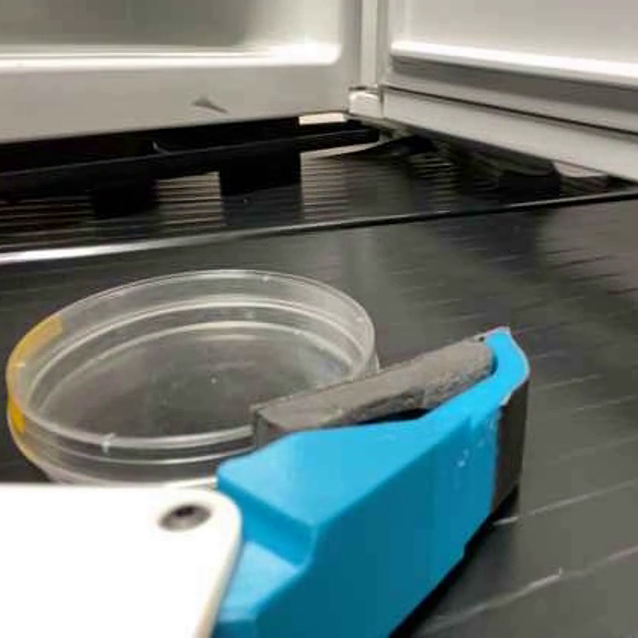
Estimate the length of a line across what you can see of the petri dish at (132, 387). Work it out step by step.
Physical size ≈ 8.9 cm
Opposite edges: (9, 394), (376, 363)
Size in the image = √((376 − 9)² + (394 − 363)²) = 368 px
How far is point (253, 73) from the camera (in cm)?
40.3
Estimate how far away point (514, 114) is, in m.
0.344
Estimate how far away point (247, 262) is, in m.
0.297
